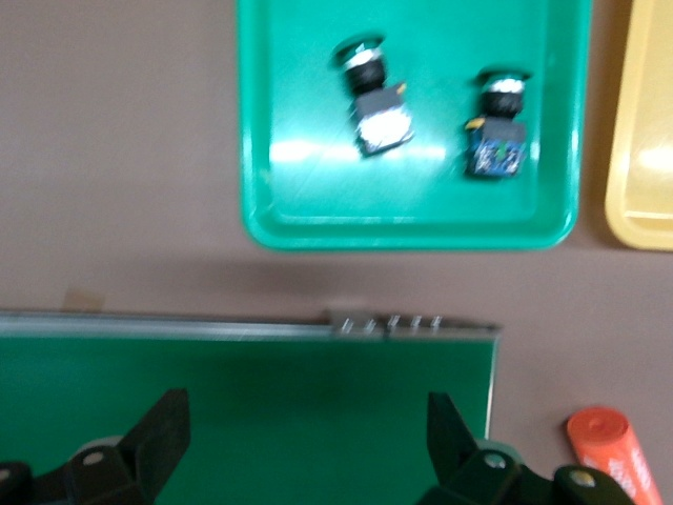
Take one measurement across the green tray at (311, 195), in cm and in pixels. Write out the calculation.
Physical span ≈ 25.0 cm
Edge pixels: (241, 125), (582, 125)
Span in the image = 582 - 241 = 341 px
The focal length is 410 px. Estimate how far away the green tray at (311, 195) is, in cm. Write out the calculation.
Depth = focal length × physical span / span in the image = 410 × 25.0 / 341 = 30.1 cm
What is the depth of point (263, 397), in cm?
25.9
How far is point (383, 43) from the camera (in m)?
0.307
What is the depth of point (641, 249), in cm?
33.7
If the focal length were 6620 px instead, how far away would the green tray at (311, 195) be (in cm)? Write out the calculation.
Depth = focal length × physical span / span in the image = 6620 × 25.0 / 341 = 485.3 cm
